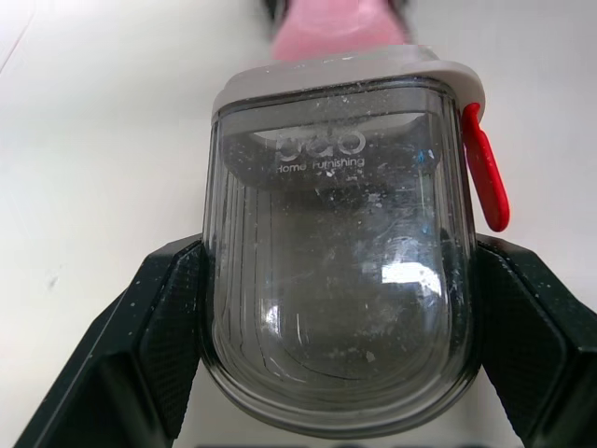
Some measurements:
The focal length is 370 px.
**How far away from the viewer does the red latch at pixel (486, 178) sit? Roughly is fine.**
9 cm

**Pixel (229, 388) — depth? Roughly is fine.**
8 cm

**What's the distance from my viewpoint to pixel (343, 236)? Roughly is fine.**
8 cm

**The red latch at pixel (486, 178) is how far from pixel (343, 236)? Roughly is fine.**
4 cm

